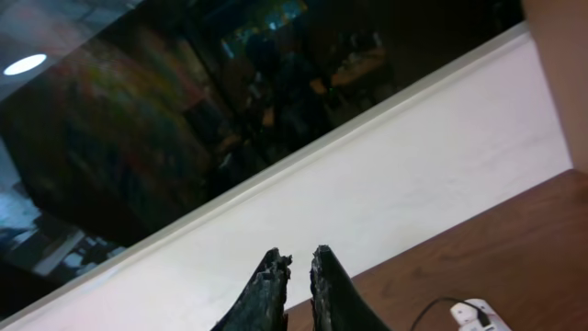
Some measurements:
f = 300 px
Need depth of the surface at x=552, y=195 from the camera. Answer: 68.9 cm
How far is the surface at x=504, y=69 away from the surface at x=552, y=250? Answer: 38.4 cm
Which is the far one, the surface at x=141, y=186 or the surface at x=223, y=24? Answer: The surface at x=141, y=186
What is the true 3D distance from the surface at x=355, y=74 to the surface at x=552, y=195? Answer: 54.3 cm
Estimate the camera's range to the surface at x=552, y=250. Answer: 59.4 cm
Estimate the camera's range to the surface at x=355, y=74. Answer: 73.5 cm
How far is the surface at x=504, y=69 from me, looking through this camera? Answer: 62.9 cm
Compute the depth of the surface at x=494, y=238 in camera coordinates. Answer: 68.0 cm
